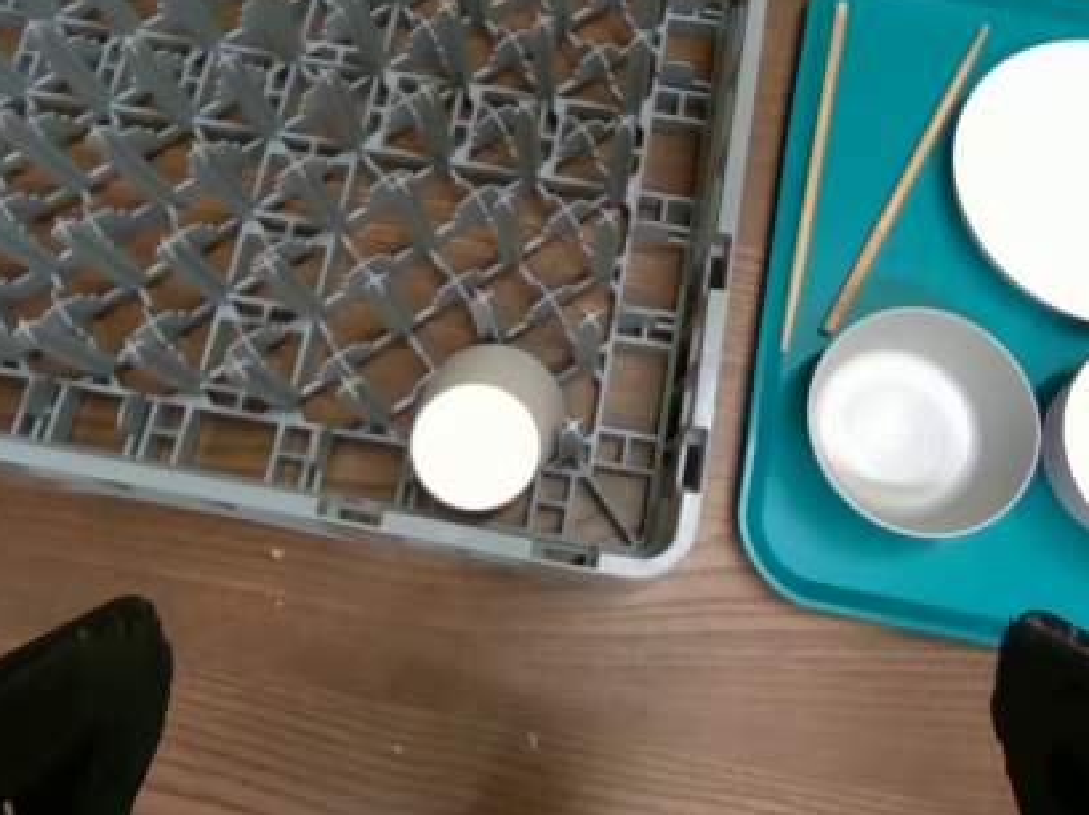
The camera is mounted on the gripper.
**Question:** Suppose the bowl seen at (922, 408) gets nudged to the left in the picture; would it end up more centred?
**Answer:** Yes

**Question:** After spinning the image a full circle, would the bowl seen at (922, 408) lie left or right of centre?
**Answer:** Right

